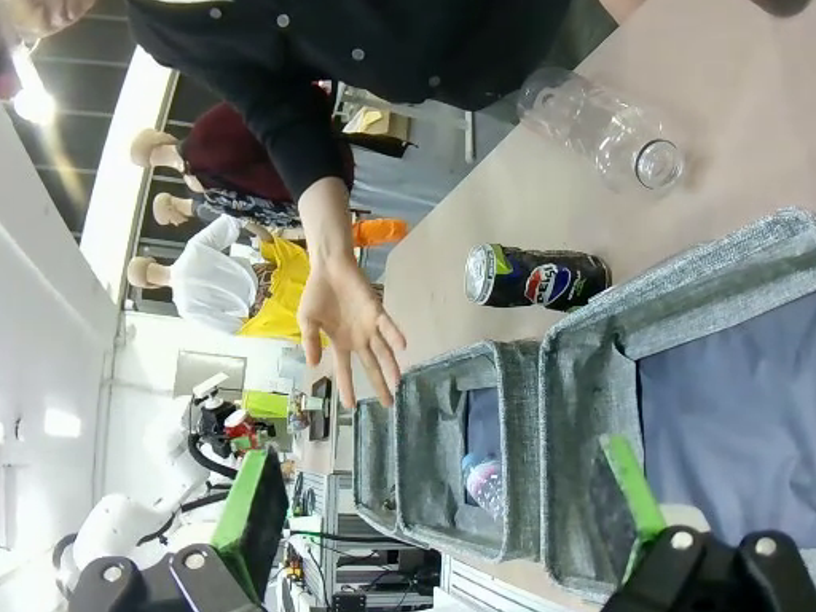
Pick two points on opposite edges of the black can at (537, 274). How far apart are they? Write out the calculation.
Physical size ~ 4.7 cm
Edges: (535, 303), (539, 252)
Size in pixels = sqrt((539 - 535)**2 + (303 - 252)**2) = 51 px
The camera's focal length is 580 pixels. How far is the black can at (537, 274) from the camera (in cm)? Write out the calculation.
Depth = focal length * physical size / size in pixels = 580 * 4.7 / 51 = 53.5 cm
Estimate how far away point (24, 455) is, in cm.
294.6
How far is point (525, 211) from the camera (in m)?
0.718
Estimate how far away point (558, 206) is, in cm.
63.8
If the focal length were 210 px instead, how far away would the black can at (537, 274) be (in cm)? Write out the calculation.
Depth = focal length * physical size / size in pixels = 210 * 4.7 / 51 = 19.4 cm
